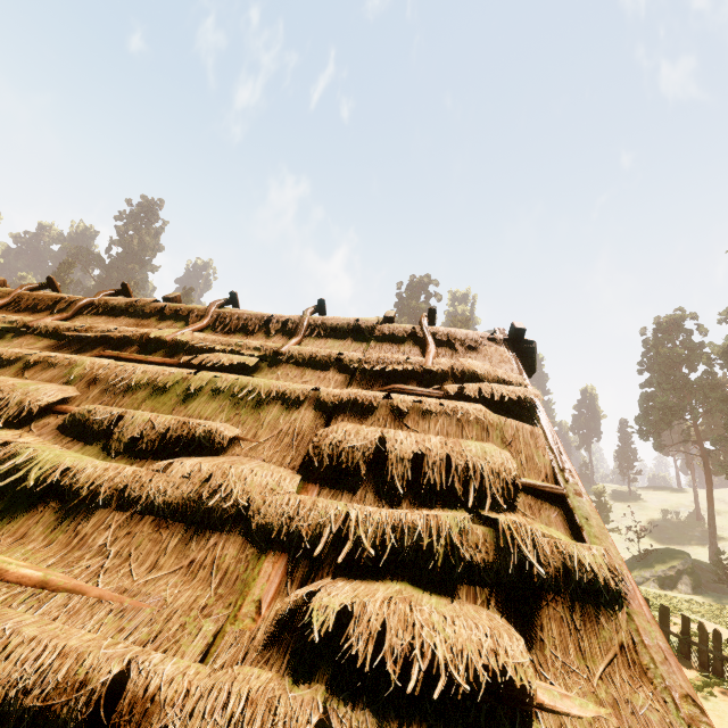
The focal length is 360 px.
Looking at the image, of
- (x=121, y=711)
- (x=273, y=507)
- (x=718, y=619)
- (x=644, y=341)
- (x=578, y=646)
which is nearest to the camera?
(x=121, y=711)

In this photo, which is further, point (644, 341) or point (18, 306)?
point (644, 341)

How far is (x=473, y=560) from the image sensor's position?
2.16 meters

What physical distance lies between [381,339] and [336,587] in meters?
4.03

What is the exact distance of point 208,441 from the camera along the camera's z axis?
10.7ft

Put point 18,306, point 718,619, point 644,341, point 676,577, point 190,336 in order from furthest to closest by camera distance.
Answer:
point 644,341 → point 676,577 → point 718,619 → point 18,306 → point 190,336

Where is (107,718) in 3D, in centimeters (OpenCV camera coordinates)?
(-107, 148, 152)

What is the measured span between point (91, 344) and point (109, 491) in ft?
11.8

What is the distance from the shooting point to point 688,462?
64312mm

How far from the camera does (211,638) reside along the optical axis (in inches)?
70.5

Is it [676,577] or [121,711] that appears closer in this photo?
[121,711]

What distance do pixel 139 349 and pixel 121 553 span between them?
3.51 m

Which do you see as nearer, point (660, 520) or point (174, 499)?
point (174, 499)

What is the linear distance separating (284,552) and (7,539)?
176 cm

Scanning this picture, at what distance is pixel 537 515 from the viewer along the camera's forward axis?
2711mm

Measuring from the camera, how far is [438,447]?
3.01 metres

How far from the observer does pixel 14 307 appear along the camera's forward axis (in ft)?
21.6

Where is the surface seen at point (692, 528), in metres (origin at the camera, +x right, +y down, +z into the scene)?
(53.16, 26.63, 58.97)

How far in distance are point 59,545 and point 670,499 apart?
98324mm

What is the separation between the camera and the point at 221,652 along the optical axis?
1700 mm

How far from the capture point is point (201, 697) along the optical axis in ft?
4.82

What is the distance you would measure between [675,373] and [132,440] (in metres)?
54.2

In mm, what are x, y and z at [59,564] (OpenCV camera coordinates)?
(-1783, 1176, 2133)
